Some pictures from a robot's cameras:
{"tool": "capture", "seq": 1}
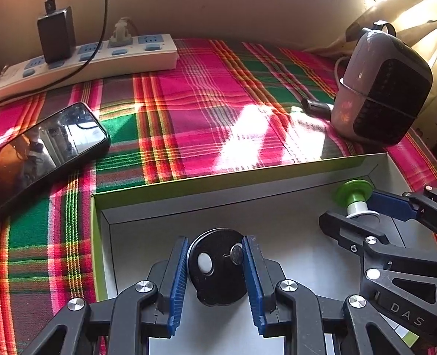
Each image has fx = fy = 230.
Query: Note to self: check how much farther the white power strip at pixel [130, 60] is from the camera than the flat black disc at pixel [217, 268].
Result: 12.6 cm
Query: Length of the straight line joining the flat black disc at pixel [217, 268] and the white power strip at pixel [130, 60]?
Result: 24.4 cm
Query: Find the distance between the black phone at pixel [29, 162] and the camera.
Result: 13.7 cm
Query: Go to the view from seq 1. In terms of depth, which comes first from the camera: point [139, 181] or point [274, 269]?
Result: point [274, 269]
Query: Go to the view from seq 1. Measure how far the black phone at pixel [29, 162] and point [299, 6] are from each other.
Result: 49.6 cm
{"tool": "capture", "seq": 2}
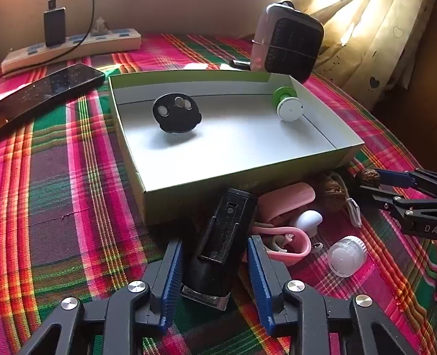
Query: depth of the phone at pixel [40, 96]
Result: 18.7 cm
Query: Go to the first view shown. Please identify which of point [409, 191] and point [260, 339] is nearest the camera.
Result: point [260, 339]
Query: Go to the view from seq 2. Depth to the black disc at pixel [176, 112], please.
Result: 20.0 cm
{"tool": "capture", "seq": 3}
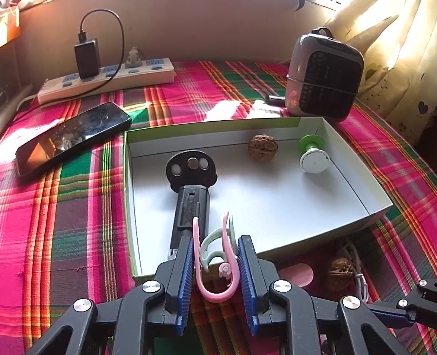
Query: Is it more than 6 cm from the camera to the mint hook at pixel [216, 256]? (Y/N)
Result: Y
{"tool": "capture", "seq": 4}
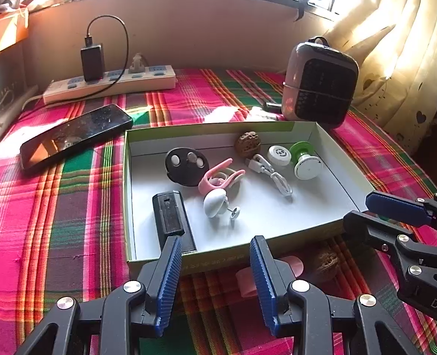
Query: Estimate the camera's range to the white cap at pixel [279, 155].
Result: 24.9 cm
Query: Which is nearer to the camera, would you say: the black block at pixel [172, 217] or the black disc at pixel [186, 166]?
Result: the black block
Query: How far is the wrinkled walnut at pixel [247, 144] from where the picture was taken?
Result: 24.8 cm
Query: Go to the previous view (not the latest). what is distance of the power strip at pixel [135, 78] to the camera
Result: 34.9 cm
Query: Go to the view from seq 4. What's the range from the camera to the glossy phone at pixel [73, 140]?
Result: 24.4 cm
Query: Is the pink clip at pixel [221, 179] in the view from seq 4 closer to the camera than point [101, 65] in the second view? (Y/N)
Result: Y
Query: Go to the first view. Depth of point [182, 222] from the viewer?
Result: 14.3 cm
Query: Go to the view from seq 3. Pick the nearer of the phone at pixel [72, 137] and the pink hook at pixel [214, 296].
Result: the pink hook
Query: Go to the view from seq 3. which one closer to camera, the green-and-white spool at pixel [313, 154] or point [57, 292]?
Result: point [57, 292]
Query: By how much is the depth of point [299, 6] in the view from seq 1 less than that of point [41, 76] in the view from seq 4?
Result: 6.9 cm
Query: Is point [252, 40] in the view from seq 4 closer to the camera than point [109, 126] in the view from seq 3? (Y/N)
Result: N
